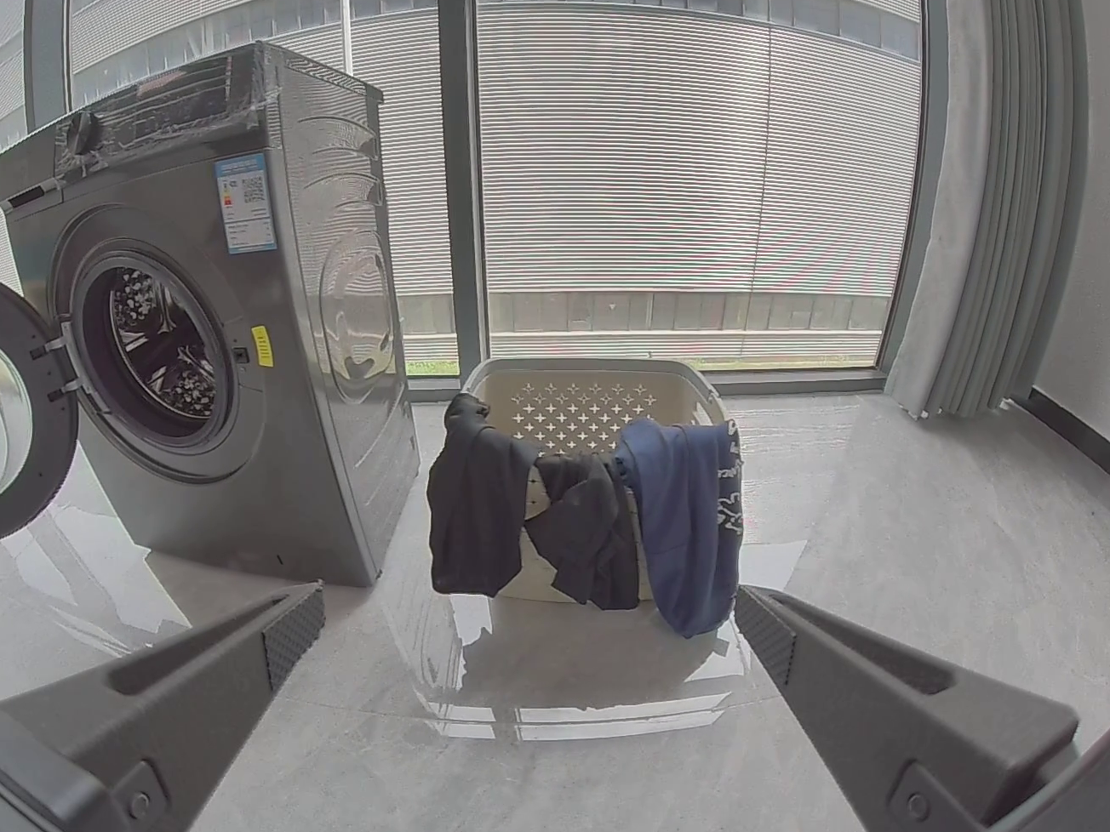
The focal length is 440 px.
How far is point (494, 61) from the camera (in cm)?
103.2
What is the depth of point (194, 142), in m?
0.403
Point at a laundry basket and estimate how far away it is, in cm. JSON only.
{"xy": [570, 407], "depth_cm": 80.6}
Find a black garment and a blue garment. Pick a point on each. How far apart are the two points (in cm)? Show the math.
Black garment: pixel (479, 475), depth ≈ 54.6 cm
Blue garment: pixel (683, 475), depth ≈ 51.8 cm
Gap in the image plane ≈ 25.2 cm
Depth gap = 54.6 − 51.8 = 2.8 cm
Total distance = √(gap in the image plane² + depth gap²) = √(25.2² + 2.8²) = 25.4 cm
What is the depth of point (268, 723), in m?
0.484
